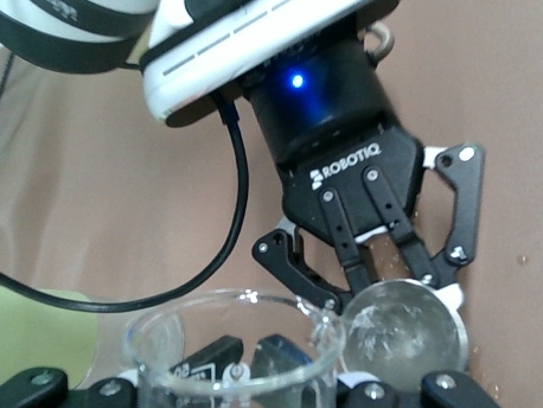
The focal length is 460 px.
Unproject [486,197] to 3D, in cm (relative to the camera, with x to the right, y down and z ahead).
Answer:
(14.8, -0.5, 31.0)

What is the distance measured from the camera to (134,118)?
53.4 centimetres

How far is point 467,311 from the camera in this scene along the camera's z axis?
0.297 m

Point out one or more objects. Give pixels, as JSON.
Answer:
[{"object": "clear glass beaker", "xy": [236, 376]}]

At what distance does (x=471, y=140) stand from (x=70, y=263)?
16.88 inches

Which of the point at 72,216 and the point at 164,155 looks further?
the point at 72,216

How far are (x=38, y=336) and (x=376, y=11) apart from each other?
295 mm

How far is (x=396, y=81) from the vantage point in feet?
1.215

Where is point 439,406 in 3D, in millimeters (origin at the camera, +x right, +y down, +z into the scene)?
(37, 44, 100)

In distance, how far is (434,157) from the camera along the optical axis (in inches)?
7.72

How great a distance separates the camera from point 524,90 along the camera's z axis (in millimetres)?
315

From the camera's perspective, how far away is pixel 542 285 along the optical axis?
0.915 ft

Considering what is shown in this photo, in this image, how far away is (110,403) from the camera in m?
0.100

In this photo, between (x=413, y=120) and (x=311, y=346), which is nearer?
(x=311, y=346)

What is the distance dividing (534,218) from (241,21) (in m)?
0.237

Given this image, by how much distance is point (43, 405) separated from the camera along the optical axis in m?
0.102

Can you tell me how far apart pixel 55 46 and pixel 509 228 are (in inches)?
11.62

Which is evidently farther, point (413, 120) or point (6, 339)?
point (413, 120)
